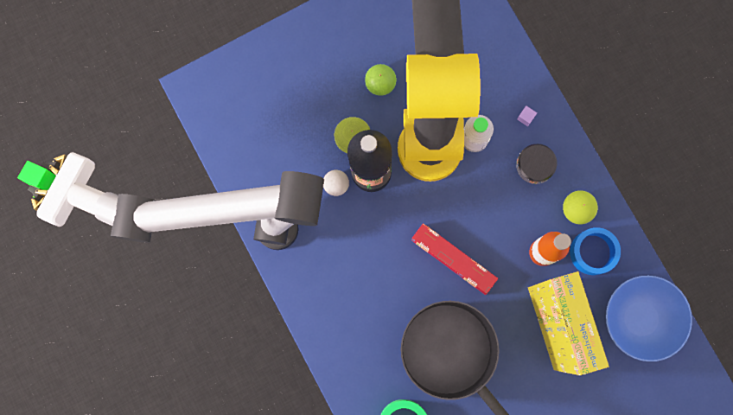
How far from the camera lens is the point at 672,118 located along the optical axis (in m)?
2.830

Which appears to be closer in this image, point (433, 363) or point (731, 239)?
point (433, 363)

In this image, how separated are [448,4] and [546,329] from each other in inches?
28.70

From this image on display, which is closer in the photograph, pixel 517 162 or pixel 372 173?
pixel 372 173

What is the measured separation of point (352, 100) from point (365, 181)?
24.4 cm

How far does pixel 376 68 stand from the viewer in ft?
6.592

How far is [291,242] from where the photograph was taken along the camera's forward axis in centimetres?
199.3

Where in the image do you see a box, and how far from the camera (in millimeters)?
(568, 325), 1705 millimeters

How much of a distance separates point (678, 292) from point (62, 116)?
1.925 meters

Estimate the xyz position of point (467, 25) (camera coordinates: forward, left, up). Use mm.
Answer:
(2079, -228, 413)

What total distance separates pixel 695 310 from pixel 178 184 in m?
1.615

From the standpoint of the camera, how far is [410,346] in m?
1.977

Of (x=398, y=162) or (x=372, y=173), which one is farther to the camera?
(x=398, y=162)

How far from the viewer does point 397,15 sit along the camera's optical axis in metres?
2.086

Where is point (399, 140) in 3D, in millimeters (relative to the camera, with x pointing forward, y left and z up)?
(2011, -73, 147)

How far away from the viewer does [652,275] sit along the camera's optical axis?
78.35 inches

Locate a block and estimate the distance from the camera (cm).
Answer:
(37,176), 170.2 cm

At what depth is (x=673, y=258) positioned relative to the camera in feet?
9.085

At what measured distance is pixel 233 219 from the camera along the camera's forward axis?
1515 millimetres
